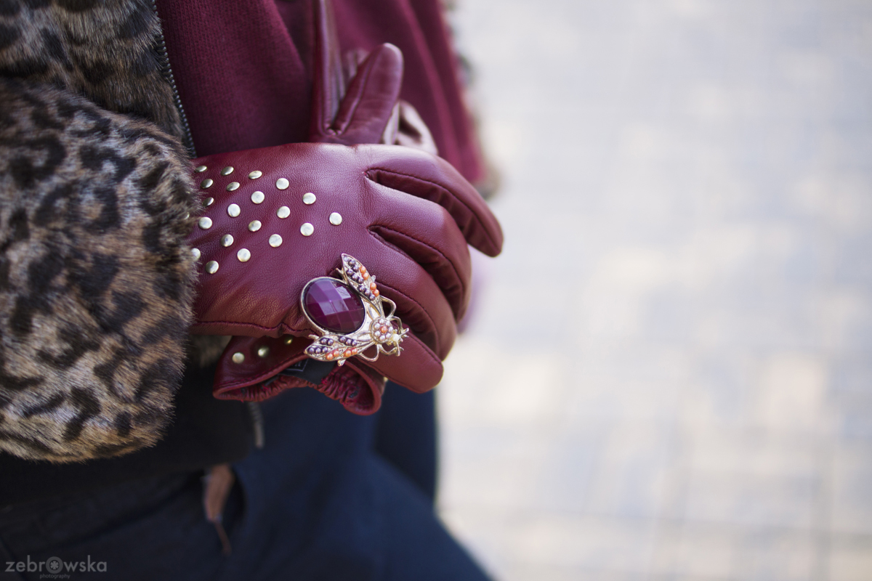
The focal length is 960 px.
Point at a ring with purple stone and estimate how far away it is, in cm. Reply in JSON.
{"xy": [350, 315], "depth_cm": 44.9}
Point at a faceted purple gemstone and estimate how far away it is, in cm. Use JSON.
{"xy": [333, 306], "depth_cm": 44.8}
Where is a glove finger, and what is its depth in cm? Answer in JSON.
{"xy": [436, 191], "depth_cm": 50.0}
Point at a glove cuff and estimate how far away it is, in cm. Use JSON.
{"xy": [283, 354], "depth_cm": 47.2}
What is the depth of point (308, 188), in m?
0.47
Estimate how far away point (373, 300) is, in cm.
45.8
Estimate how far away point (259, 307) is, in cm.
45.2
